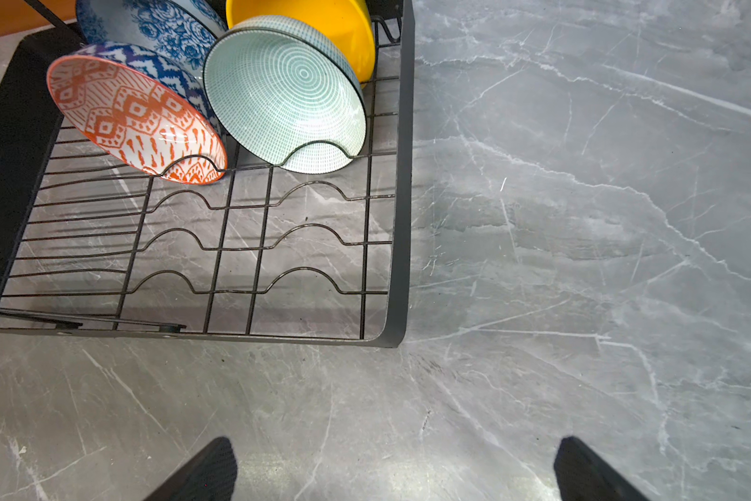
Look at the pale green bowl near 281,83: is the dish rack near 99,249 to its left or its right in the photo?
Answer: Left
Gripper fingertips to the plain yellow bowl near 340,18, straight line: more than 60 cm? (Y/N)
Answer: N
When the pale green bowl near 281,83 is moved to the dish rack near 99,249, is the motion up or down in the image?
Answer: Down
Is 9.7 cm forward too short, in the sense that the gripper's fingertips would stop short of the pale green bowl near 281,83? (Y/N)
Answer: Y
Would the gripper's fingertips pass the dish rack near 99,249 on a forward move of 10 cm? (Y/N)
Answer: N
